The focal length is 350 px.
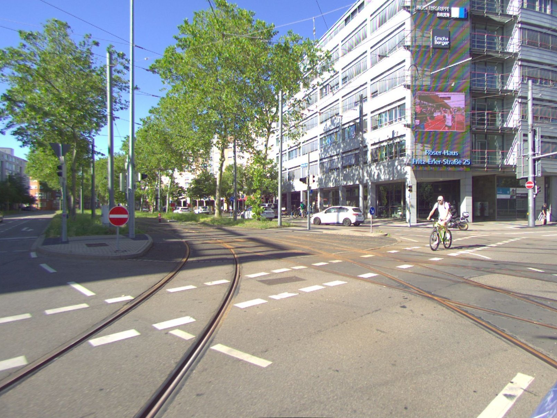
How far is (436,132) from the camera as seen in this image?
2974cm

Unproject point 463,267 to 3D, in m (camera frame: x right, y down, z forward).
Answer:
(4.47, 1.36, 8.14)

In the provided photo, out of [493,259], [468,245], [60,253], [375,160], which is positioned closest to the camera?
[493,259]

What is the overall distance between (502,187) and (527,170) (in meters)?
4.03

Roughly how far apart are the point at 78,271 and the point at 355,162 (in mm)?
33604

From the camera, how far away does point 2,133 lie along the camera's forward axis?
3076 centimetres

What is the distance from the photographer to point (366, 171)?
36.3m

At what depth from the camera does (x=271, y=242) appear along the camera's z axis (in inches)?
548

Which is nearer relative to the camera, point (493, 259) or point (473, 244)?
point (493, 259)

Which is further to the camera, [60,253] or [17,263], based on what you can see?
[60,253]

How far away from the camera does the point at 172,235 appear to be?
17.9 m

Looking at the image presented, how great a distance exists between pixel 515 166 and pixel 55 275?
114ft

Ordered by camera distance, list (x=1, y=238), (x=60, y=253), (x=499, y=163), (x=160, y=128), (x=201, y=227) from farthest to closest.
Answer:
1. (x=160, y=128)
2. (x=499, y=163)
3. (x=201, y=227)
4. (x=1, y=238)
5. (x=60, y=253)

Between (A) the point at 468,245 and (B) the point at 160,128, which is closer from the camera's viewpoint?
(A) the point at 468,245

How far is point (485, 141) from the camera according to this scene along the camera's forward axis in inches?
1279

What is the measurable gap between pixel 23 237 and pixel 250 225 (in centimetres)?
1282

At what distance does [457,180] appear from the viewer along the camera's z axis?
3589 centimetres

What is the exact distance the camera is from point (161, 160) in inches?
2004

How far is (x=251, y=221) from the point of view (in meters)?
26.3

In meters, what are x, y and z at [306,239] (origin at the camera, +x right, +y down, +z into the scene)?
(1.24, 1.28, 15.12)

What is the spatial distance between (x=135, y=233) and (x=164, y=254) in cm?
928

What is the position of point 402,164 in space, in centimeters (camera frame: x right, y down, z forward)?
(1126, -387, 3079)

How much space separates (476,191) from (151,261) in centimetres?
3406
